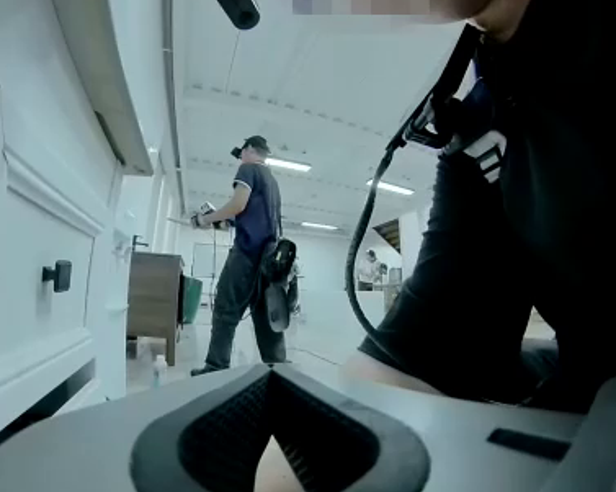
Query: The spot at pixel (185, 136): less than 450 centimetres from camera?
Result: yes
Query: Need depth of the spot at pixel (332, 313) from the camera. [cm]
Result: Approximately 374 centimetres.
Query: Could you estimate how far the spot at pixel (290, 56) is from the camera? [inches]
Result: The depth is 89 inches.
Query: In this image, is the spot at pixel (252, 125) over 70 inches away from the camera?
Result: yes
